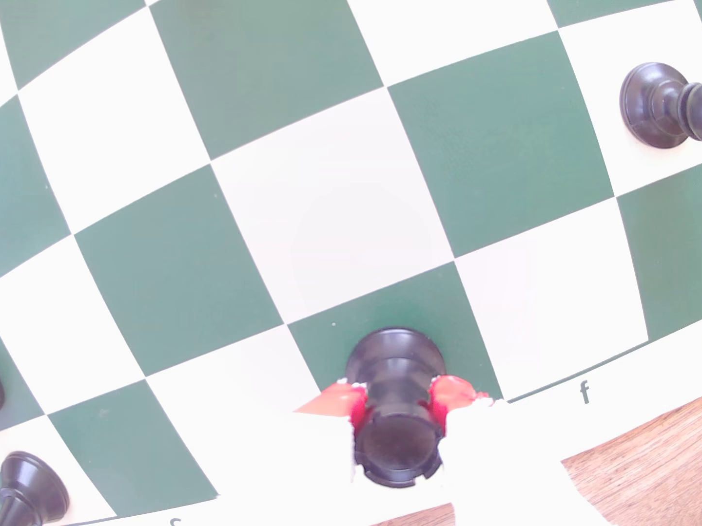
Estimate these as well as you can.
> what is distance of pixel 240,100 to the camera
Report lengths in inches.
It's roughly 4.4 in from the lens.
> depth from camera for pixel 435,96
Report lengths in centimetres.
Around 11.0 cm.
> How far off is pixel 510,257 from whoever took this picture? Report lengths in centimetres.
It's 11.9 cm away.
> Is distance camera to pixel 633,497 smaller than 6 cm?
no
